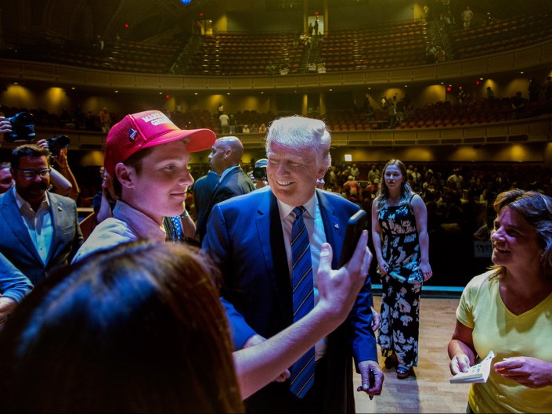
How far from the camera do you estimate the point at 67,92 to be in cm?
1909

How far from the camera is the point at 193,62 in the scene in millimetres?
21575

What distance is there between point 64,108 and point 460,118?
1620 cm

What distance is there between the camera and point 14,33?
1707cm

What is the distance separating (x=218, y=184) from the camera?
376 centimetres

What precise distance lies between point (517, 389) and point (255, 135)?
18067 millimetres

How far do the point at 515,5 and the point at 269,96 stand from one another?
1209 cm

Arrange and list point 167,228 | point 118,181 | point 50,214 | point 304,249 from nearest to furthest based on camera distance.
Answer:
point 118,181 < point 304,249 < point 167,228 < point 50,214

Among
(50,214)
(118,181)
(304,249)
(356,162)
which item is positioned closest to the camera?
(118,181)

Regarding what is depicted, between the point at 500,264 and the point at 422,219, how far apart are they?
201 centimetres

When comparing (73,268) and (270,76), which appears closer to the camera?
(73,268)

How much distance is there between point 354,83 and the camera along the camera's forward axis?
20019 mm

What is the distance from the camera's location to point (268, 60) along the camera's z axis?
22.3 meters

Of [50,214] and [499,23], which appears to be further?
[499,23]

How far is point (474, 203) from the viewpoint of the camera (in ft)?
26.4

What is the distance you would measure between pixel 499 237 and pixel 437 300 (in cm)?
440

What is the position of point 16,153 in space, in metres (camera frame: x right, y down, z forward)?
(-1.60, -0.33, 2.75)

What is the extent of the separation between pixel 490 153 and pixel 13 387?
19.9 metres

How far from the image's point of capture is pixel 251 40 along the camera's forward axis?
23.9 metres

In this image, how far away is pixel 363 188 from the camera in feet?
40.4

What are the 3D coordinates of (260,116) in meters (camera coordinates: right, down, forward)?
(-0.73, -4.26, 20.94)

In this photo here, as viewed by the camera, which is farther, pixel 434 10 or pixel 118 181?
pixel 434 10

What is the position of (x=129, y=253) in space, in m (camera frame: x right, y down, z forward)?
(-0.19, 0.06, 0.59)
